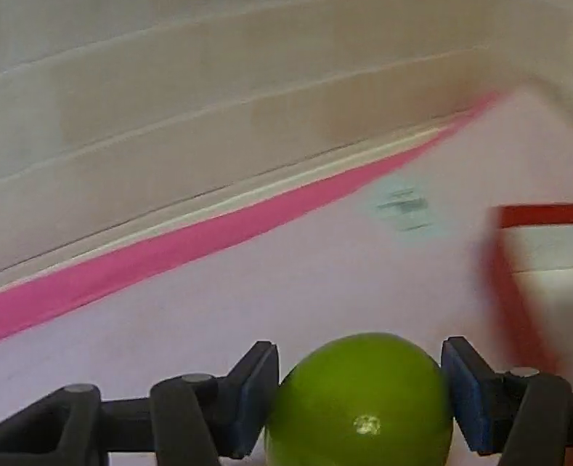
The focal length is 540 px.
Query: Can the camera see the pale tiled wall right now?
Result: yep
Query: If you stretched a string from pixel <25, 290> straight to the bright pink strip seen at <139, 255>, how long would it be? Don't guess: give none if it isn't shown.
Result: The distance is about 9.7 cm.
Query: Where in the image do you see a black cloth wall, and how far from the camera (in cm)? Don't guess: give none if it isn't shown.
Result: none
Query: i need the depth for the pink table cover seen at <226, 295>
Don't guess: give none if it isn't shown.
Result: 40.4 cm from the camera.
